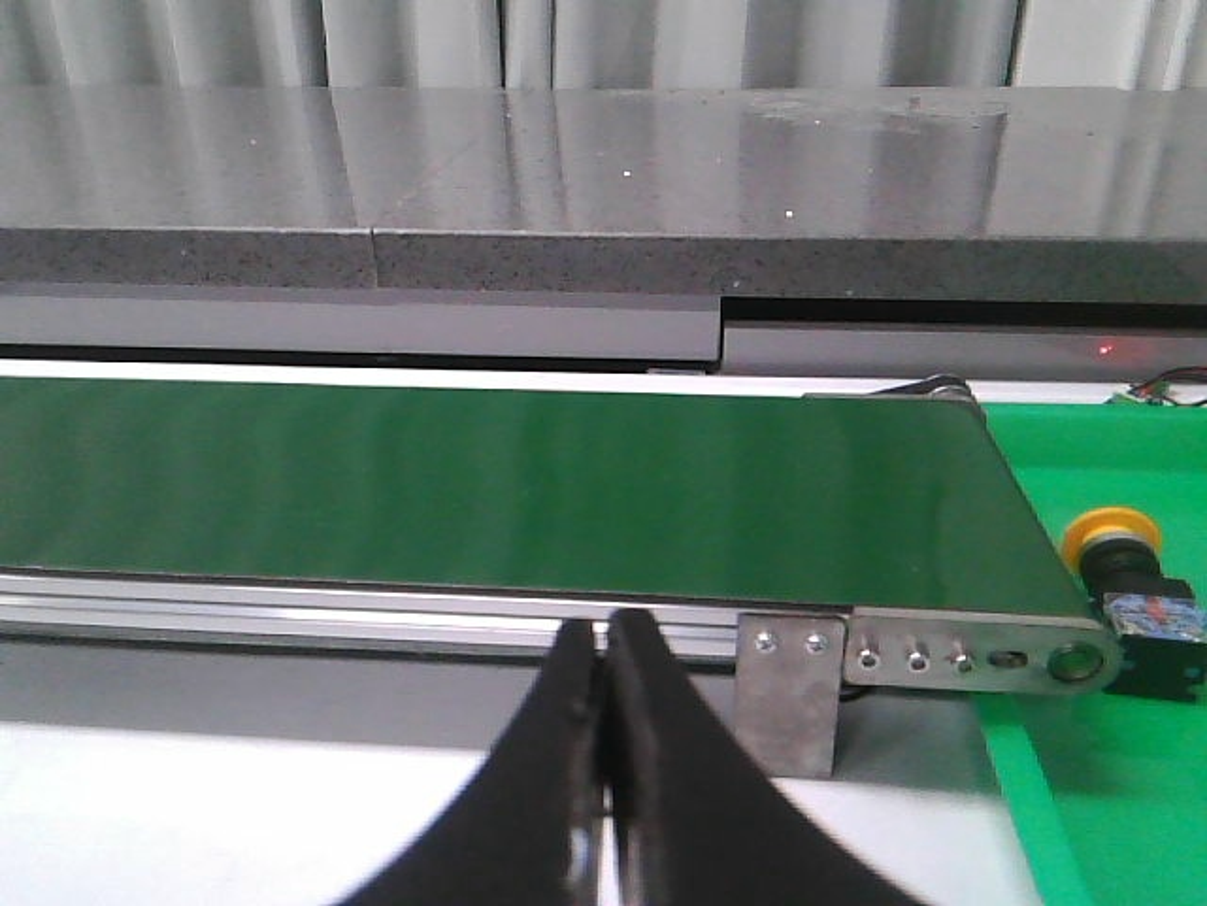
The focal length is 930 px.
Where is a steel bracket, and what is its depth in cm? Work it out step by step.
Location: (791, 708)
Opposite edges: (734, 691), (838, 699)
Span in pixels = √((838 − 734)² + (699 − 691)²) = 104 px
Actual span ≈ 3.3 cm
Depth = focal length × actual span / span in pixels = 930 × 3.3 / 104 = 29.5 cm
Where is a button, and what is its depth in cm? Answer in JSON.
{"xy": [1123, 569], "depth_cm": 36.8}
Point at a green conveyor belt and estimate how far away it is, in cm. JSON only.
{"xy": [493, 491], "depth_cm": 35.3}
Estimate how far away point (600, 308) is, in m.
0.603
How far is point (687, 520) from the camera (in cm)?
33.4
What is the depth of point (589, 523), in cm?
33.3
